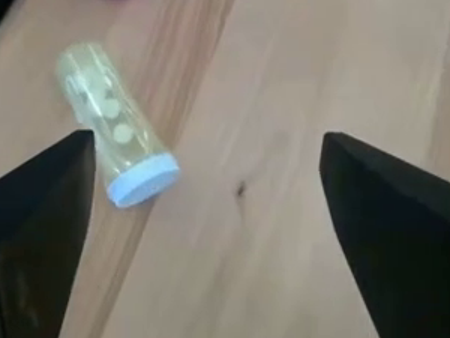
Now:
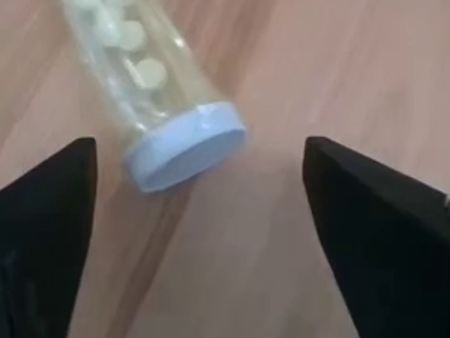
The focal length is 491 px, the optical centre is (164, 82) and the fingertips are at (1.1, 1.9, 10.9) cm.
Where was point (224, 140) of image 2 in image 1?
[167, 176]
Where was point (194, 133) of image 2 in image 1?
[148, 172]
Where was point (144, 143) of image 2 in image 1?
[118, 180]
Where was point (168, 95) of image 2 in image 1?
[133, 149]
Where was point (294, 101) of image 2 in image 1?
[212, 149]
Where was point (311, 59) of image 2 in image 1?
[223, 119]
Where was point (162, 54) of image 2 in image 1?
[130, 121]
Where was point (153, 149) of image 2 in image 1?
[124, 183]
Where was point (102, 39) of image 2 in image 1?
[91, 112]
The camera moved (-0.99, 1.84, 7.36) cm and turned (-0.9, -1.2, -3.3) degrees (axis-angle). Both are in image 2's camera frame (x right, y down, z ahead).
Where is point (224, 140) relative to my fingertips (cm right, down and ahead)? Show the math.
Match in image 1: (167, 176)
Lens distortion: small
Corrected for the turn = (167, 176) rotated by (0.9, 1.2, 3.3) degrees = (172, 168)
Disparity in x = 172 - 224 = -52 px
Pixels from centre = 172 - 164 = 8 px
Depth = (focal length × move right - pixels from centre × move ahead) / disparity = (491 × (-0.99) - 8 × 7.36) / (-52) = (-486.09 - 58.88) / (-52) = -544.97 / (-52) = 10.5 cm
Right of the camera = (x - centre x) × depth / focal length = (224 - 164) × 10.5 / 491 = 1.3 cm
Down from the camera = (y - centre y) × depth / focal length = (140 - 82) × 10.5 / 491 = 1.2 cm
From the fingertips = (right, down, depth) - fingertips = (1.3, 1.2, 10.5) - (1.1, 1.9, 10.9) = (0.2, -0.7, -0.4) cm
Between the fingers? yes
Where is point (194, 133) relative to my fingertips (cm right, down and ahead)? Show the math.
Match in image 1: (148, 172)
Lens distortion: small
Corrected for the turn = (148, 172) rotated by (0.9, 1.2, 3.3) degrees = (153, 163)
Disparity in x = 153 - 194 = -41 px
Pixels from centre = 153 - 164 = -11 px
Depth = (focal length × move right - pixels from centre × move ahead) / disparity = (491 × (-0.99) - (-11) × 7.36) / (-41) = (-486.09 - (-80.96)) / (-41) = -405.13 / (-41) = 9.9 cm
Right of the camera = (x - centre x) × depth / focal length = (194 - 164) × 9.9 / 491 = 0.6 cm
Down from the camera = (y - centre y) × depth / focal length = (133 - 82) × 9.9 / 491 = 1.0 cm
From the fingertips = (right, down, depth) - fingertips = (0.6, 1.0, 9.9) - (1.1, 1.9, 10.9) = (-0.5, -0.9, -1.0) cm
Between the fingers? maybe
